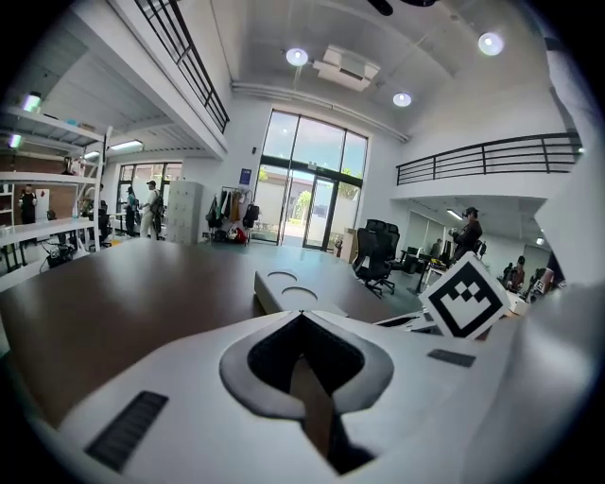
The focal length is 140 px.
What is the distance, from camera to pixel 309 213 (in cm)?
481.7

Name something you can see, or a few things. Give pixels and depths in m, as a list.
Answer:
- box (289, 289): 0.340 m

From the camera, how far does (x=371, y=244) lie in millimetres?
1923

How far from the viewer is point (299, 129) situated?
4.135 metres

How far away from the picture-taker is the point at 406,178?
168.14 inches

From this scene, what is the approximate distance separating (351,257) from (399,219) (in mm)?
3062

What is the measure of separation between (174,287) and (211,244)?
12.409 feet

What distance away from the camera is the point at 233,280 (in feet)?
1.478

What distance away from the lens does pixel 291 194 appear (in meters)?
4.587

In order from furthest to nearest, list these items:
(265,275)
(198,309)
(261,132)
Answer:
(261,132), (265,275), (198,309)

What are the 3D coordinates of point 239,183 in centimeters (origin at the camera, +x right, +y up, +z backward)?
(-182.7, 171.1, -388.5)

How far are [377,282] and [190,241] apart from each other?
487.4 centimetres

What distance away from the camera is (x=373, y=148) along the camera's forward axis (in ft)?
14.451

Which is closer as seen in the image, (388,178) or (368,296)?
(368,296)

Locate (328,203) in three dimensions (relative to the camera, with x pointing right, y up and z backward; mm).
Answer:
(956, 1319, -4852)

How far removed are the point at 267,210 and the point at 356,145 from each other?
4.097 metres

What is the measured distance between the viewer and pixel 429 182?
335.2 cm

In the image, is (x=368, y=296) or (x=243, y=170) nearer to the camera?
(x=368, y=296)
